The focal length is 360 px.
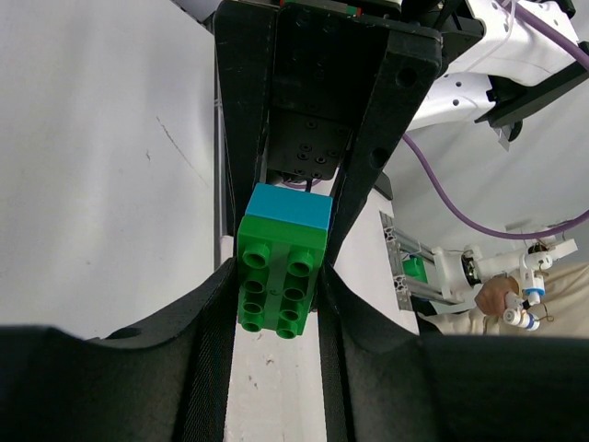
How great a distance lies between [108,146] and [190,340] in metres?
0.340

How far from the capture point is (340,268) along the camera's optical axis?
2.132 feet

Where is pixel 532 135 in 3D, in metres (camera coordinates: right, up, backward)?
(0.832, 0.304, -1.240)

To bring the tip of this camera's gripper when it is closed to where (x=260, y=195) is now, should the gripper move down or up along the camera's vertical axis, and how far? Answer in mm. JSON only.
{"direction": "up", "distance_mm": 28}

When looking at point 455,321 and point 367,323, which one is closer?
point 367,323

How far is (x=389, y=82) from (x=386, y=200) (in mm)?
864

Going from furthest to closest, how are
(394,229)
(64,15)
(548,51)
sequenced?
(394,229) > (64,15) > (548,51)

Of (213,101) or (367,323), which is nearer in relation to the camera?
(367,323)

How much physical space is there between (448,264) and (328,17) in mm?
1039

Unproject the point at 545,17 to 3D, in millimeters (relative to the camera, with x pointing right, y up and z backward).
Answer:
(227, 186, -321)

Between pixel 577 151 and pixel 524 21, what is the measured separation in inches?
52.11

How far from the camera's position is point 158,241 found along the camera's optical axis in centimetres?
36.6

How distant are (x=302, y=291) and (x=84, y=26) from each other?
0.404m

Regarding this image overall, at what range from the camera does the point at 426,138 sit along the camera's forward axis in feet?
4.057

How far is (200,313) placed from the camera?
90mm

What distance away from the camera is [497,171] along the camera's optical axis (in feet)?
4.752

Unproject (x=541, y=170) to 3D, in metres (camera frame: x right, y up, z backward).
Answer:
(1.006, 0.213, -1.444)

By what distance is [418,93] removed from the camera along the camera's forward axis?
0.426 ft

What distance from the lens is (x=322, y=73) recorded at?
0.476ft

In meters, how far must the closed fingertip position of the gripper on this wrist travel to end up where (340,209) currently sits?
0.036

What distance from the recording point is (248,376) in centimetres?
39.7

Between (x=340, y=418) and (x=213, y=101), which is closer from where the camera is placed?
(x=340, y=418)

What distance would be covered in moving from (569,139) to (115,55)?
1.450 m

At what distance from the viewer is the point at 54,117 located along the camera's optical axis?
1.053 ft

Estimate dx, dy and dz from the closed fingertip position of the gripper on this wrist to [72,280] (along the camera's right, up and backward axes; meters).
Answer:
(-0.174, -0.029, -0.140)

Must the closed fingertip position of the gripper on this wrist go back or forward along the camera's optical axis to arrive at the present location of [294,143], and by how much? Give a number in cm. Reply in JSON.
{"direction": "forward", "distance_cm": 3.1}

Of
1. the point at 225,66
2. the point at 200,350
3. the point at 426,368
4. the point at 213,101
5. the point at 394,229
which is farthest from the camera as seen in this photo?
the point at 394,229
